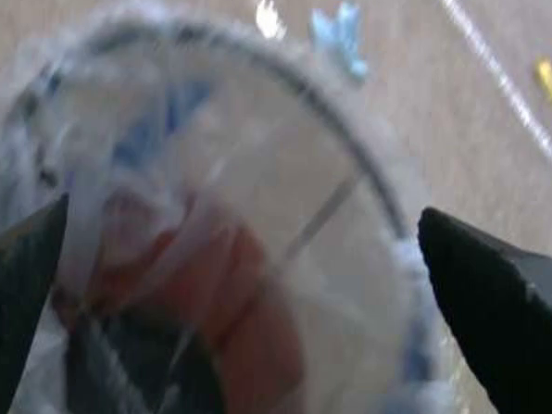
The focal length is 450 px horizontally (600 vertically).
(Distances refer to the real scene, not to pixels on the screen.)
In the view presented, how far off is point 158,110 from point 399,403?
0.188m

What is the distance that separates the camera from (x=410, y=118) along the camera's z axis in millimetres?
836

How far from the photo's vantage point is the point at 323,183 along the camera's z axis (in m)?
0.312

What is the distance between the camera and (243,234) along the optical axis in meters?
0.338

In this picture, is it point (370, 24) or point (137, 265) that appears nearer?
point (137, 265)

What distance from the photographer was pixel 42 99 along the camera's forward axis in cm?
21.1

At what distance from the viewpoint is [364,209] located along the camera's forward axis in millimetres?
297

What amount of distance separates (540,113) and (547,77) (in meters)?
0.130

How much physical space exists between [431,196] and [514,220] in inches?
6.96

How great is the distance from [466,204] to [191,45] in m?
0.649

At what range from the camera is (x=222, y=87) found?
0.970 ft

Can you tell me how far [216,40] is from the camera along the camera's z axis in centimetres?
28.3

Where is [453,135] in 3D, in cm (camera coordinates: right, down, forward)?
(31.6, -9.6, 87.7)

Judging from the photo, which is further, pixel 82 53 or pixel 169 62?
pixel 169 62

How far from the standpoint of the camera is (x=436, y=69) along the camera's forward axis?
95.2 cm

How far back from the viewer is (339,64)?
0.799 metres

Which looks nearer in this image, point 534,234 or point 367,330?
point 367,330

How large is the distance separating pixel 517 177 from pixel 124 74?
85.0 centimetres

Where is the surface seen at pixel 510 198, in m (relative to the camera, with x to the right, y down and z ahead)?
(0.414, -0.010, 0.877)

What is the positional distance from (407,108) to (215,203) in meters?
0.601

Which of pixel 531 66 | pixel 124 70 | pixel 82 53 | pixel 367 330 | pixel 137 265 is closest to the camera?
pixel 82 53

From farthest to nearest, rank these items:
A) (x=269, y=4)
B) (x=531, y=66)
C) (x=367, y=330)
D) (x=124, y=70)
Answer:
(x=531, y=66) → (x=269, y=4) → (x=367, y=330) → (x=124, y=70)

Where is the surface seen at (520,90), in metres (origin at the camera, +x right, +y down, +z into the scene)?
(0.524, -0.189, 1.076)
